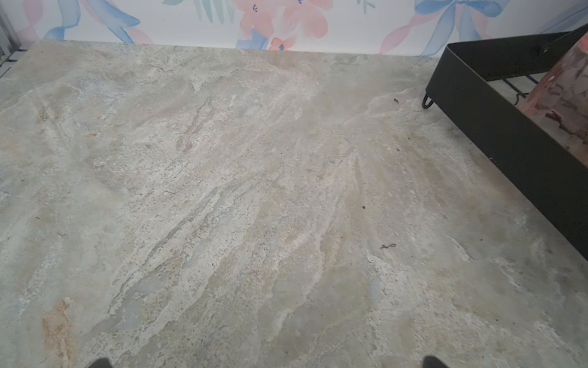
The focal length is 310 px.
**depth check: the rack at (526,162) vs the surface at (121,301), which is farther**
the rack at (526,162)

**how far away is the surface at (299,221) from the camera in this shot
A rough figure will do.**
0.28 m

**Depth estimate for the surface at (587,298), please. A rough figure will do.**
0.26 m

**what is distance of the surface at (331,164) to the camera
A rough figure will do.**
0.33 m

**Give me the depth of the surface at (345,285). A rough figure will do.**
0.24 m

